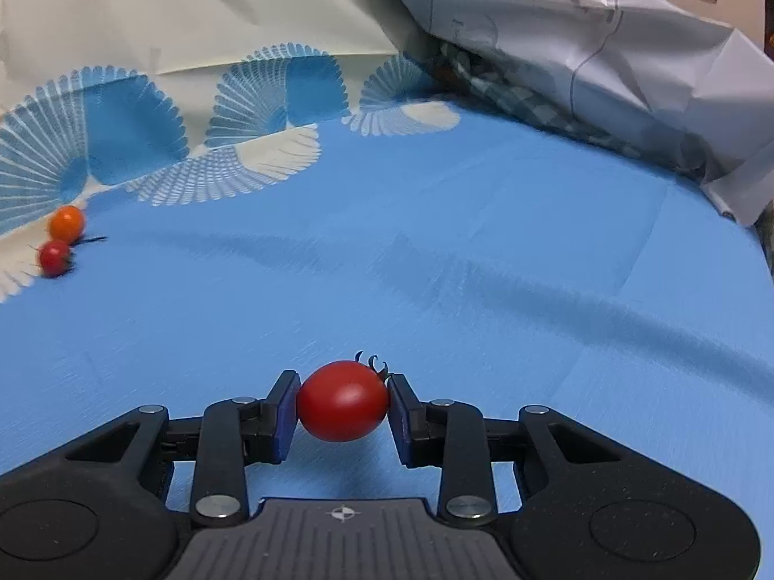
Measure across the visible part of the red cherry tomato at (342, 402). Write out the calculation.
Actual size ≈ 2.6 cm
Endpoints: (342, 360), (342, 442)
Size in the image = 442 − 360 = 82 px
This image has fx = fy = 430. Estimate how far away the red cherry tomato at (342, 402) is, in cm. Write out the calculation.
Distance = focal length × actual size ÷ size in the image = 430 × 2.6 ÷ 82 = 13.6 cm
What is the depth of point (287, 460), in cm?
16.5
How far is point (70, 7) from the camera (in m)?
0.335
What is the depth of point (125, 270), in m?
0.292
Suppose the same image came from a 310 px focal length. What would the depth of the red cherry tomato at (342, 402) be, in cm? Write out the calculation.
Distance = focal length × actual size ÷ size in the image = 310 × 2.6 ÷ 82 = 9.8 cm
